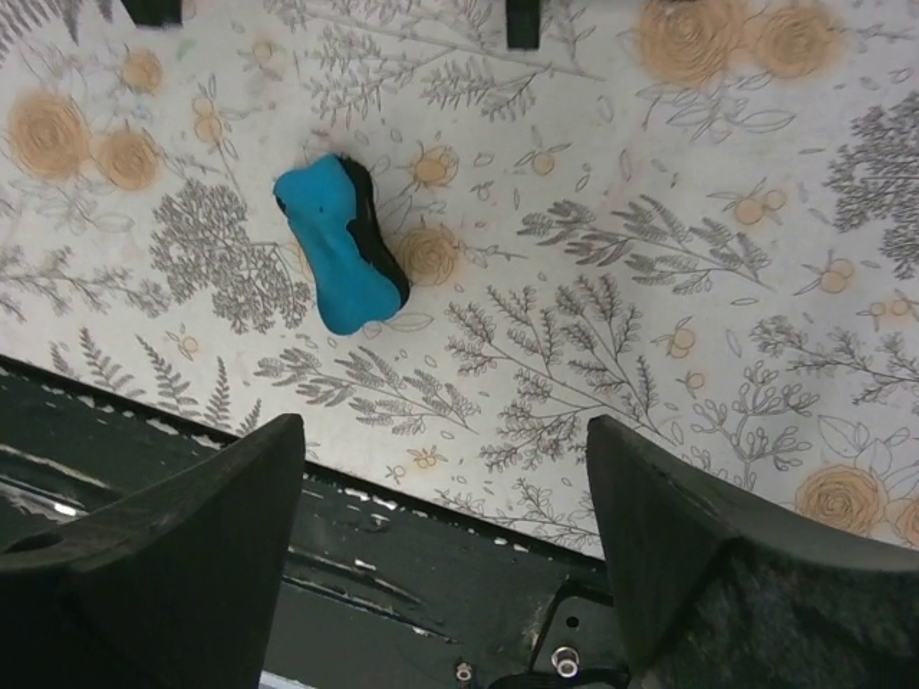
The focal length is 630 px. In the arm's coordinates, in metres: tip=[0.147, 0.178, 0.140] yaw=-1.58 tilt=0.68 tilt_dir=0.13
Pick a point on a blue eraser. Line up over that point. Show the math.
Blue eraser: at (325, 190)
Going straight down, the gripper lands at: (481, 326)
Offset right in the picture: about -0.064 m
Offset up in the picture: about 0.060 m
Picture right, in the arm's axes = (cos(yaw), sin(yaw)) = (cos(-1.58), sin(-1.58)) = (-0.009, -1.000)
Picture up, in the arm's axes = (-sin(yaw), cos(yaw)) = (1.000, -0.009)
Move = offset right * picture right + offset up * picture up = -0.064 * (-0.009, -1.000) + 0.060 * (1.000, -0.009) = (0.061, 0.063) m
New position = tip + move = (0.147, 0.178) + (0.061, 0.063) = (0.208, 0.241) m
Distance to move = sqrt(0.061^2 + 0.063^2) = 0.088 m
Already lined up (within 0.02 m)? 0.088 >= 0.02, so no
